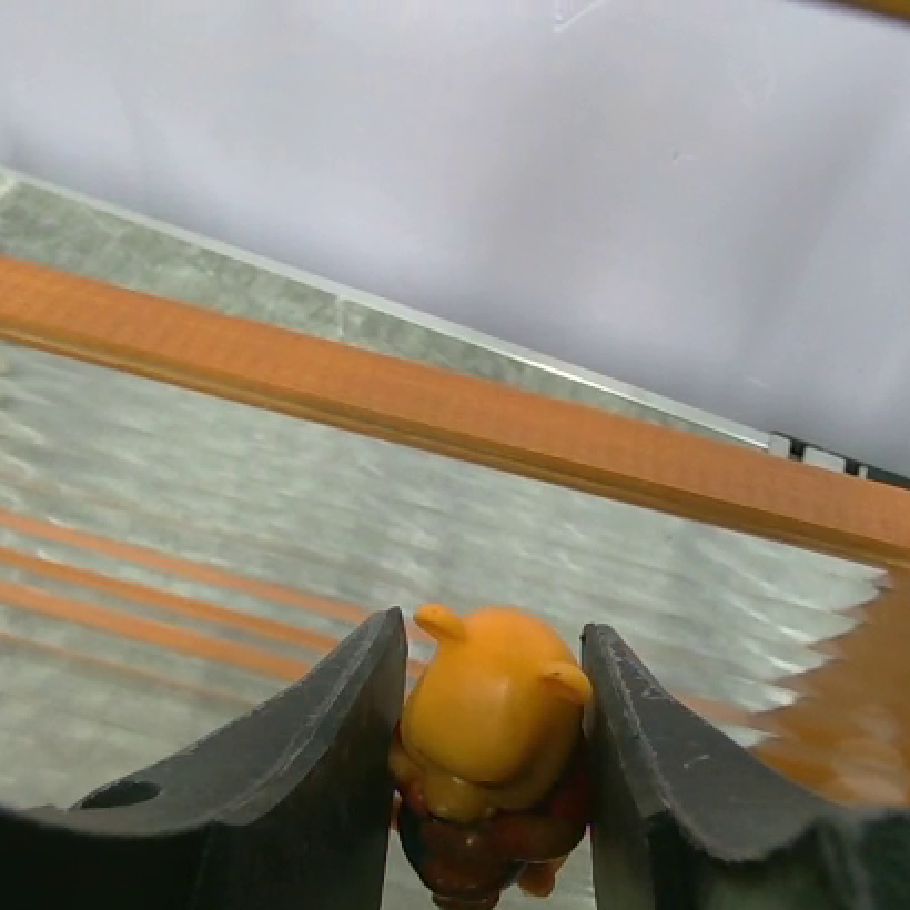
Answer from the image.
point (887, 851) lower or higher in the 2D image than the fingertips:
lower
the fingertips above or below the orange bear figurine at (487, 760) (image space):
above
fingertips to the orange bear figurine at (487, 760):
1.7 in
